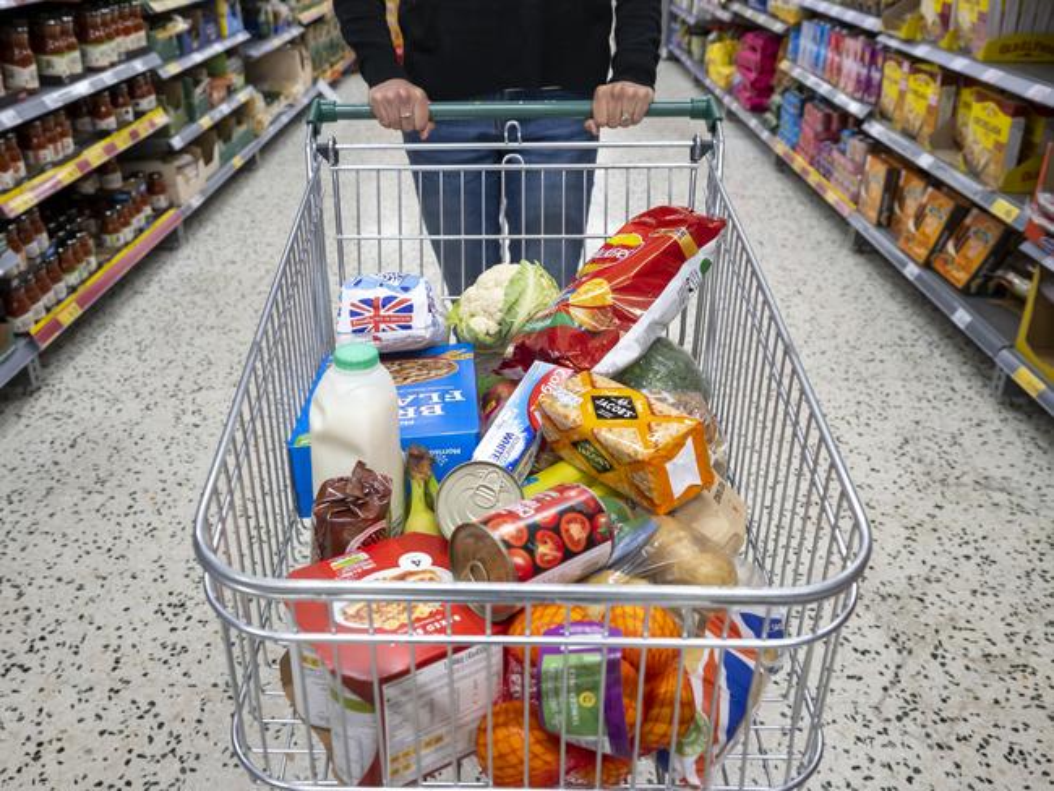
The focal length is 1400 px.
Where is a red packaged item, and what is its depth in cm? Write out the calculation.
Location: (621, 295)
Edge pixels: (509, 375), (715, 218)
Apparent size = sqrt((715 - 509)**2 + (375 - 218)**2) = 259 px
Actual size ~ 29.7 cm
Distance = focal length * actual size / apparent size = 1400 * 29.7 / 259 = 160.5 cm
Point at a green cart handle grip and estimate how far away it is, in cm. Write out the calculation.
Location: (513, 109)
Edge pixels: (308, 112), (717, 109)
Apparent size = sqrt((717 - 308)**2 + (112 - 109)**2) = 409 px
Actual size ~ 51.0 cm
Distance = focal length * actual size / apparent size = 1400 * 51.0 / 409 = 174.6 cm
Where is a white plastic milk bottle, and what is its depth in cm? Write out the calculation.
Location: (357, 422)
Edge pixels: (346, 344), (393, 532)
Apparent size = sqrt((393 - 346)**2 + (532 - 344)**2) = 194 px
Actual size ~ 19.0 cm
Distance = focal length * actual size / apparent size = 1400 * 19.0 / 194 = 137.1 cm
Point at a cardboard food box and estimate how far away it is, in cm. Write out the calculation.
Location: (419, 412)
Edge pixels: (291, 467), (474, 383)
Apparent size = sqrt((474 - 291)**2 + (467 - 383)**2) = 201 px
Actual size ~ 22.2 cm
Distance = focal length * actual size / apparent size = 1400 * 22.2 / 201 = 154.6 cm
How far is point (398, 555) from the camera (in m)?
1.284
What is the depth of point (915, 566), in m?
2.186
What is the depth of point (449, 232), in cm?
209.8
